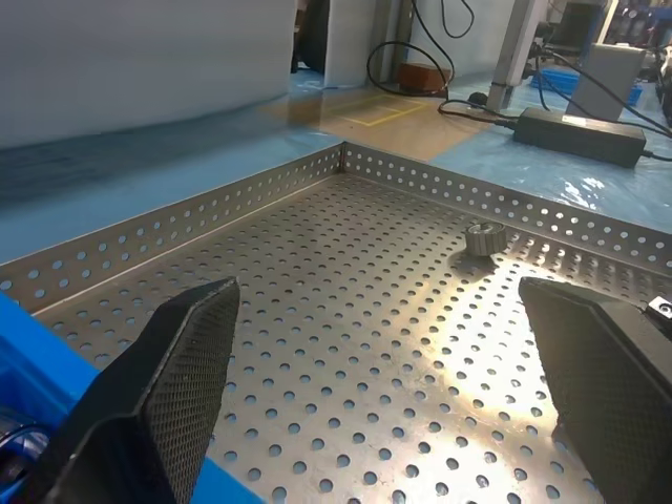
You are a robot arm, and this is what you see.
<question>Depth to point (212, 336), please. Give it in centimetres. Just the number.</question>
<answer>8.6</answer>
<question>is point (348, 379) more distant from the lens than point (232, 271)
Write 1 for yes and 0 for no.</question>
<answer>0</answer>
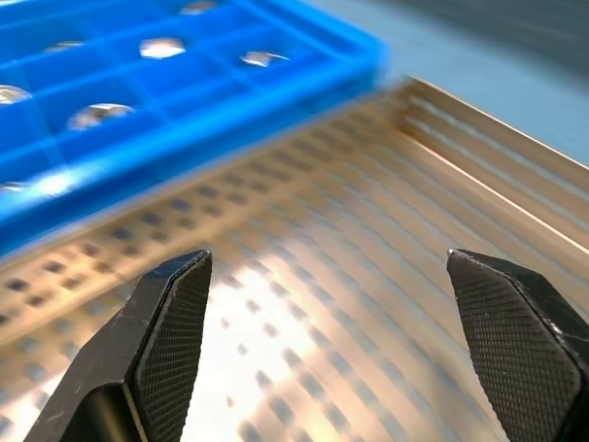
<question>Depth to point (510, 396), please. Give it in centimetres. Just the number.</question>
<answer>7.5</answer>
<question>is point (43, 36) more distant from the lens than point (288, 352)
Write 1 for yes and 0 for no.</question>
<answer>1</answer>
